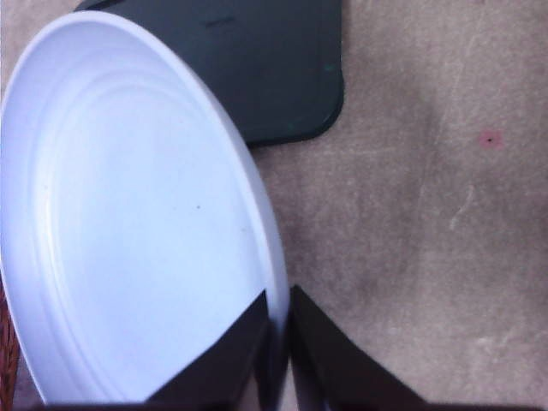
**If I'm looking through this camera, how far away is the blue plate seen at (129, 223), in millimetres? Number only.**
185

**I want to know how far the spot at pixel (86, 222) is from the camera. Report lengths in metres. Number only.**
0.206

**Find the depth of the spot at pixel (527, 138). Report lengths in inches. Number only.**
7.2

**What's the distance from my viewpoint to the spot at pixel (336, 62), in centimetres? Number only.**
22.7

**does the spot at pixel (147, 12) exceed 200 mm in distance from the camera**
yes

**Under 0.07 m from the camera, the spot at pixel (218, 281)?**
no

